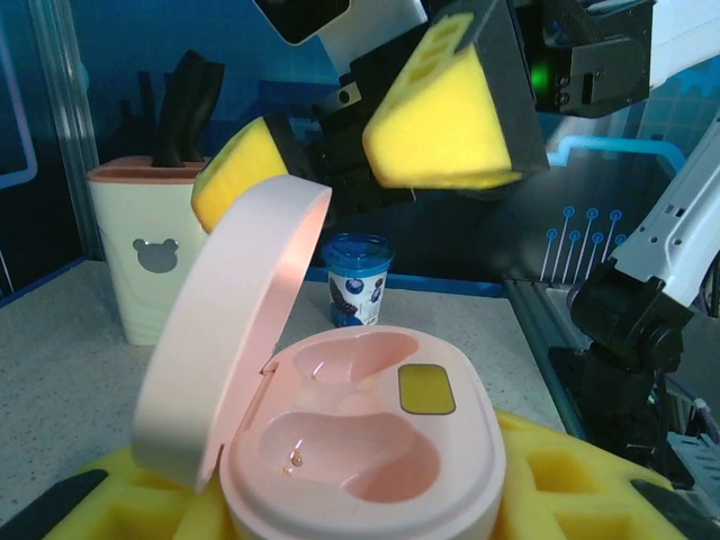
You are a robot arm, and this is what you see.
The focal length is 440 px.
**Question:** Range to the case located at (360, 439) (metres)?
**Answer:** Looks like 0.06 metres.

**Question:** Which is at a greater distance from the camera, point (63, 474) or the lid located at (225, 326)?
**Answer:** Point (63, 474) is more distant.

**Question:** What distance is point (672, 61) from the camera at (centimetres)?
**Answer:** Somewhere near 27 centimetres.

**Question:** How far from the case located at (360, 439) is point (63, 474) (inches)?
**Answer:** 16 inches

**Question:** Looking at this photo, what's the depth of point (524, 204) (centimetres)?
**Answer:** Estimated at 69 centimetres.

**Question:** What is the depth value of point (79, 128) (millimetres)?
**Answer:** Roughly 709 millimetres from the viewpoint.

